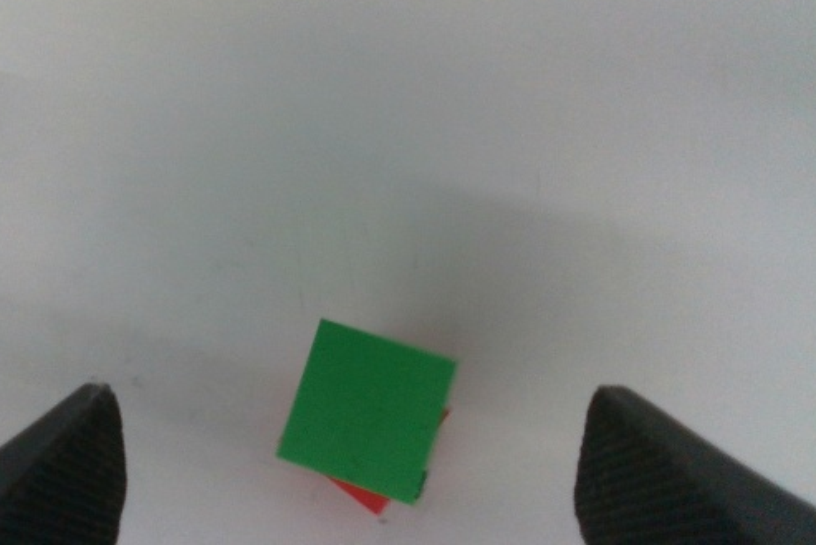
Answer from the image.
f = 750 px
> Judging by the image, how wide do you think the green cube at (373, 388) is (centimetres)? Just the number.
4.8
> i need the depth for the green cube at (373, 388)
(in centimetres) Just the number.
25.7
